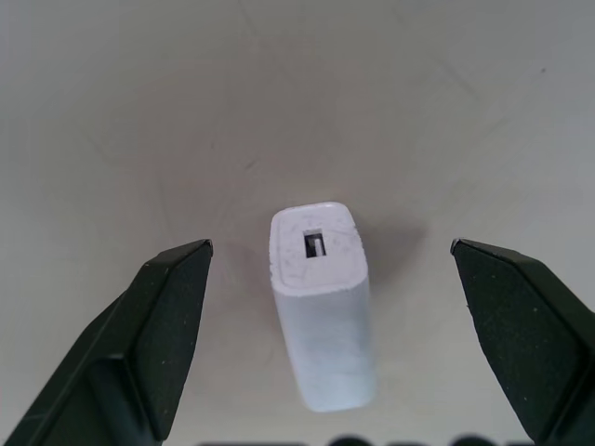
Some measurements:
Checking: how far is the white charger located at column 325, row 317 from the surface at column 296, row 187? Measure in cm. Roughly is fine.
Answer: 4
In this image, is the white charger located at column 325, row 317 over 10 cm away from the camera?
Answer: no
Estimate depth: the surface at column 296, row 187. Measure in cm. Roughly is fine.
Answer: 10
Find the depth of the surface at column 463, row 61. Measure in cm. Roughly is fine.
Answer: 9
